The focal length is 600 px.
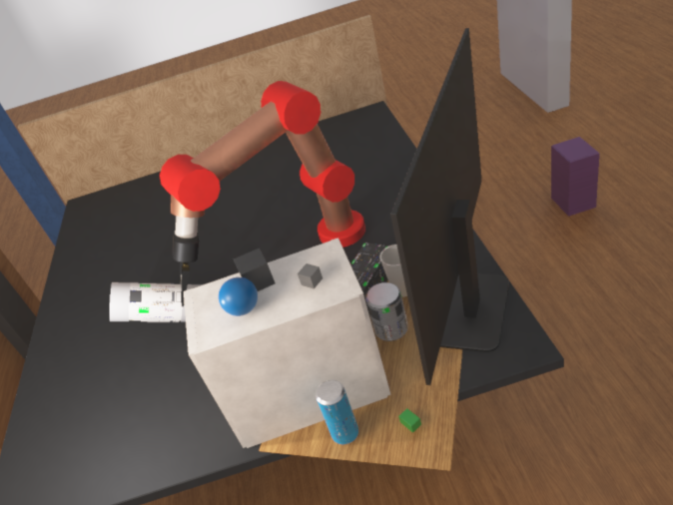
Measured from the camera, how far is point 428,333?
989 millimetres

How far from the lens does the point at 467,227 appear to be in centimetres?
112.9

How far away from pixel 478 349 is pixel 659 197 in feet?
5.595

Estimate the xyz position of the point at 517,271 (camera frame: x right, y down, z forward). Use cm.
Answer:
(70.6, 7.6, 234.5)

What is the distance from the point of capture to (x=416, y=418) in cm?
110.2

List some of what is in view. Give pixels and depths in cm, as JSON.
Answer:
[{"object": "can", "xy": [386, 311], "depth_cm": 122.5}, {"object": "cube", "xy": [255, 269], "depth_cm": 104.1}, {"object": "ball", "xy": [238, 296], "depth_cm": 98.6}]

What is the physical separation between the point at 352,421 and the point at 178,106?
1.328 meters

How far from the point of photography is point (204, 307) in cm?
106.8

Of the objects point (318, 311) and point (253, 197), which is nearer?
point (318, 311)

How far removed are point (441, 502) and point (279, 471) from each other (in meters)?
0.522

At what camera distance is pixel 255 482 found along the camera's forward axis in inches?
74.85

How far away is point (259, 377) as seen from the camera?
1056mm

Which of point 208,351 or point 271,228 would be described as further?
point 271,228

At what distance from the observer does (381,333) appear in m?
1.274

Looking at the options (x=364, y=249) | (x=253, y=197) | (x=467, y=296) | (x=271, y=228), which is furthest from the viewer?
(x=253, y=197)

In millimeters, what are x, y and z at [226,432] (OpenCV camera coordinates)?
(-222, 362, 1202)

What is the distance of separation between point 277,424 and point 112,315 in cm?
46.7

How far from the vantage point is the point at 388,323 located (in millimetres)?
1247
